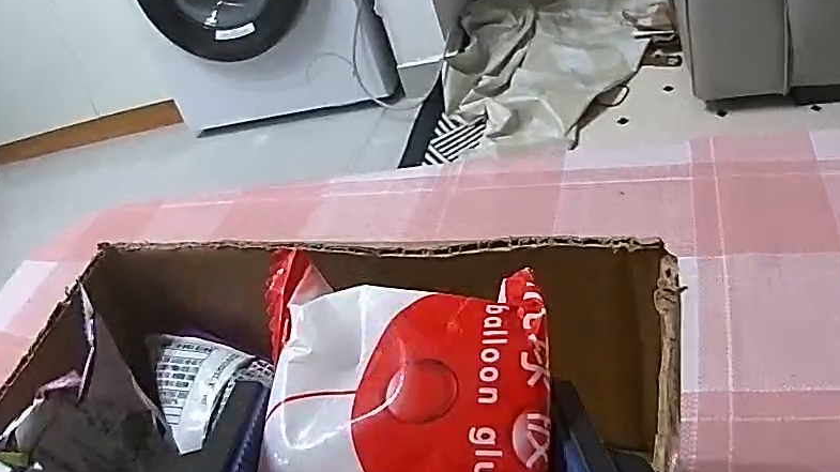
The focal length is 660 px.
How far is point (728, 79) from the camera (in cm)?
110.6
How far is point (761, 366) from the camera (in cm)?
21.9
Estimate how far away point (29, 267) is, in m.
0.48
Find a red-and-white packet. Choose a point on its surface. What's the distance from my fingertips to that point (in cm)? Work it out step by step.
Where the fingertips would meet: at (409, 420), depth ≈ 12.9 cm
Red-and-white packet: at (411, 404), depth ≈ 10.8 cm
Forward = object depth - fingertip depth = 10.8 - 12.9 = -2.1 cm
Right of the fingertips ≈ 0.0 cm
Down from the fingertips ≈ -0.9 cm
Total distance = √(forward² + right² + down²) = √((-2.1)² + 0.0² + (-0.9)²) = 2.3 cm
